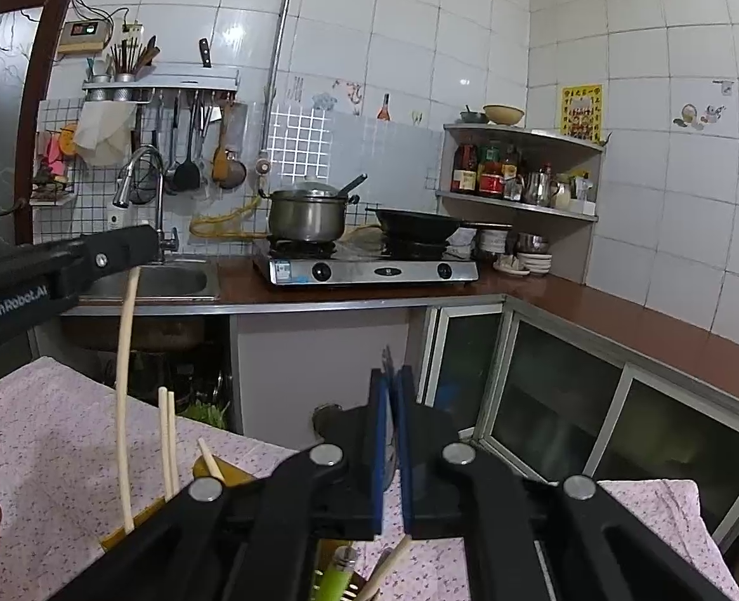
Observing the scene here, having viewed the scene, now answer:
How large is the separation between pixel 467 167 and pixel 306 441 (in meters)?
1.346

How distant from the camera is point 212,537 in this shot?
0.195ft

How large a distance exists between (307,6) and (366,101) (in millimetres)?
503

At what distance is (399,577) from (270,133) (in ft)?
4.805

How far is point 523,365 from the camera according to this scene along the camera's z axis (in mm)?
1332

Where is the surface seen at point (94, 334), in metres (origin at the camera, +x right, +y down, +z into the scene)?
(-0.755, 0.105, 0.878)

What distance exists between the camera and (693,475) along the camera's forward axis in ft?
2.290

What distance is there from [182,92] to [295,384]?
1084 millimetres

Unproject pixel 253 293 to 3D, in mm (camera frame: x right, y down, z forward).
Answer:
(-319, -17, 1044)

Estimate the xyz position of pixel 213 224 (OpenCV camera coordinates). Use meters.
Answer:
(-0.585, -0.275, 1.361)

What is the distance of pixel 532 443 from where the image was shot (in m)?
1.285

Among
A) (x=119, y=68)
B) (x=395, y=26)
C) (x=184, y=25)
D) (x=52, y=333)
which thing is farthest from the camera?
(x=395, y=26)

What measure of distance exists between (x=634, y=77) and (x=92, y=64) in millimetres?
2215

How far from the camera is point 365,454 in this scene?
86mm

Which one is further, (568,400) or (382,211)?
(382,211)

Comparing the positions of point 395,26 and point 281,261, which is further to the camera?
point 395,26

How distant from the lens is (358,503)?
7.2cm

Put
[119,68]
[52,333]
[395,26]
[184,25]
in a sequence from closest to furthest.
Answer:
[52,333], [119,68], [184,25], [395,26]

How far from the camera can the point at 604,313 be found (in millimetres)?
1205

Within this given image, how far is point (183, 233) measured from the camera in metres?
1.307

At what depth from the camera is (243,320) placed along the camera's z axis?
1004mm

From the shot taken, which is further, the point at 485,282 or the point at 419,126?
the point at 419,126

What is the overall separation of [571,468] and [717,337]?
74.0 centimetres
